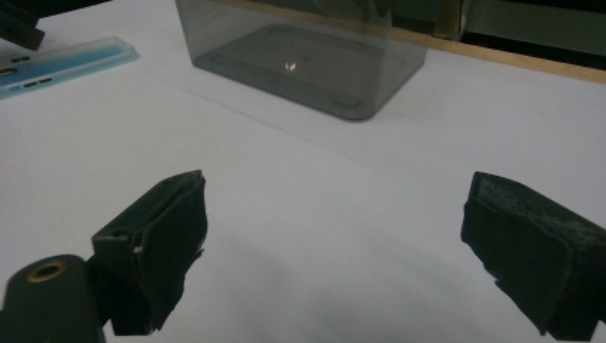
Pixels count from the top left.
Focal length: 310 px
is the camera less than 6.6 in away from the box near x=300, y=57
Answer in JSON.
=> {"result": false}
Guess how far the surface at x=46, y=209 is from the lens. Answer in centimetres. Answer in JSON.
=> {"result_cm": 19.8}
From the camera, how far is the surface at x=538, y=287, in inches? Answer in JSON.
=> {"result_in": 2.6}
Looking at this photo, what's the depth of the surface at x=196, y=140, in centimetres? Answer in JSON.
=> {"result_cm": 24.8}
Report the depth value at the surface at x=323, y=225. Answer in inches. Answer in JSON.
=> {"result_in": 7.4}
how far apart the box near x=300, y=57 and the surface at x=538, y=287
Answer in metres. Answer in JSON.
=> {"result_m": 0.228}
